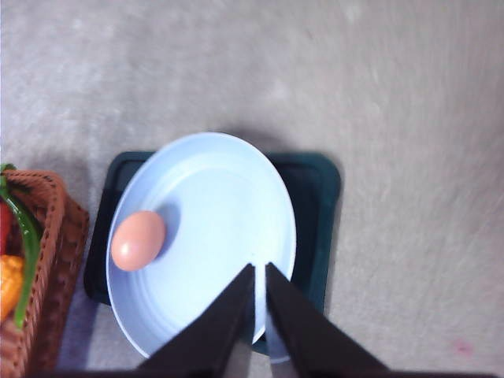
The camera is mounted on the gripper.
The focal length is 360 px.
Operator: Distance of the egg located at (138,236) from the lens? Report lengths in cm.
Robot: about 31.9cm
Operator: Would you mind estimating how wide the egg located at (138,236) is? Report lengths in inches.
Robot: about 2.3in
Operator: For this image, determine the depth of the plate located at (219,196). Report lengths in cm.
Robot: about 32.8cm
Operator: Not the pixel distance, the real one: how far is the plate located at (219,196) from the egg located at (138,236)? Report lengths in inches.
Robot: about 3.1in
